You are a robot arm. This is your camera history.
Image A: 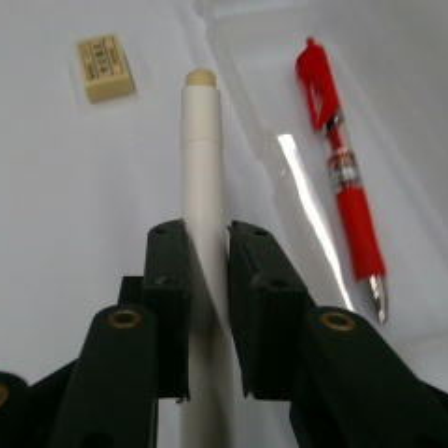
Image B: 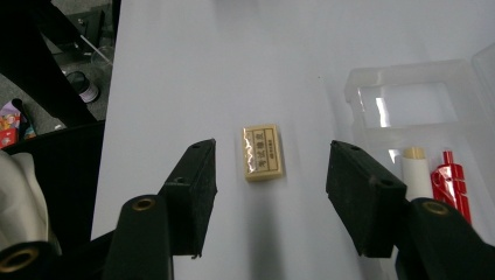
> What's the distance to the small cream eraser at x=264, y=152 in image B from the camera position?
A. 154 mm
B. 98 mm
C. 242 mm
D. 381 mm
A
